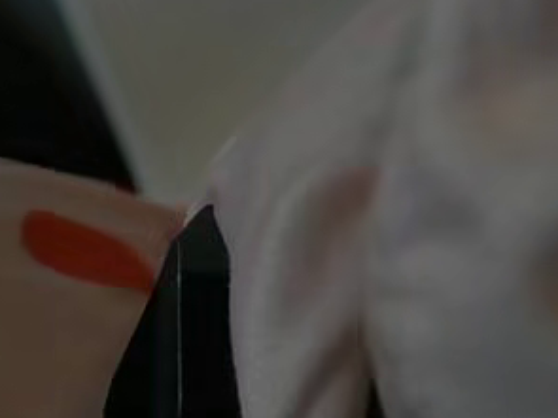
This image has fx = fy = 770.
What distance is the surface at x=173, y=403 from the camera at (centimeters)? 7.3 cm
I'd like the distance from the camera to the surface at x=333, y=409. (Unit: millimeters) 66 mm
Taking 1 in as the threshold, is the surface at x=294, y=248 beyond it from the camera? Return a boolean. true
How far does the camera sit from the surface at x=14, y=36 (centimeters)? 81.3 cm
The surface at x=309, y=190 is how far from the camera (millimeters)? 75 mm
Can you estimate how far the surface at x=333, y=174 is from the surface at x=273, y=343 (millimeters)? 18 mm
